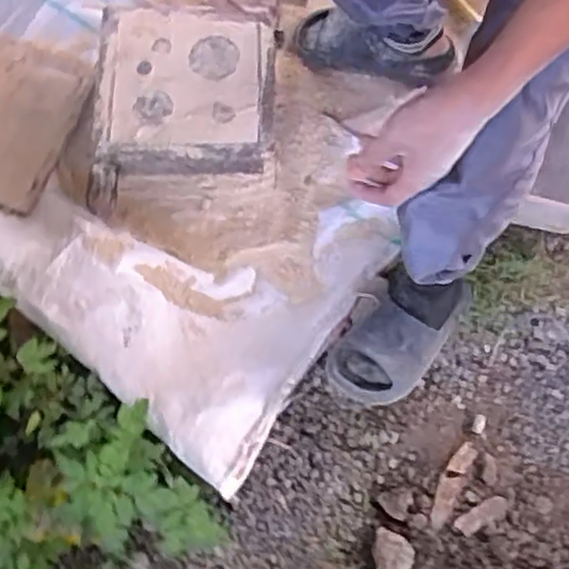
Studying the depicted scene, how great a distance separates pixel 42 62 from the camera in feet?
3.832

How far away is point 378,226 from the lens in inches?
42.26

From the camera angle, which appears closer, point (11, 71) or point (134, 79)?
point (134, 79)

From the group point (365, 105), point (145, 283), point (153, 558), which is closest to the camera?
point (153, 558)

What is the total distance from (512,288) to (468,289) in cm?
7.5

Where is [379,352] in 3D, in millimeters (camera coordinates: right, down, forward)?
(121, 85, 924)

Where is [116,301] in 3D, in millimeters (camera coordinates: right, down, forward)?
(-220, 21, 984)

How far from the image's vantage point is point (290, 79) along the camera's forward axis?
1.130m

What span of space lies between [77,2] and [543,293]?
2.753 ft

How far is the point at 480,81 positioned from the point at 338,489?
0.628m

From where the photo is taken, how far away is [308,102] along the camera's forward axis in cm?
111.5

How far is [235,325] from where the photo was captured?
103.7cm

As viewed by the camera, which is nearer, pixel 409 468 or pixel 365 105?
pixel 409 468

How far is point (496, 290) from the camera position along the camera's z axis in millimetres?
1022

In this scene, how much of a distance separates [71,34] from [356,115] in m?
0.475

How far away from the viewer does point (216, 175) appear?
1085mm

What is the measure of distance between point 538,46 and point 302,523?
26.82 inches

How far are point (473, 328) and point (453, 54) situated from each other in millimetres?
426

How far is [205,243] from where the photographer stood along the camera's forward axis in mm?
1084

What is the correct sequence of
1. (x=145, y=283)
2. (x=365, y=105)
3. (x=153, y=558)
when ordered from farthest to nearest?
(x=365, y=105) > (x=145, y=283) > (x=153, y=558)

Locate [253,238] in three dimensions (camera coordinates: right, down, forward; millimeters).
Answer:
(-45, -68, 1080)

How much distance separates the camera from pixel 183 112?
3.342 feet

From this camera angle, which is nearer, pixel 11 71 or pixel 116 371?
pixel 116 371
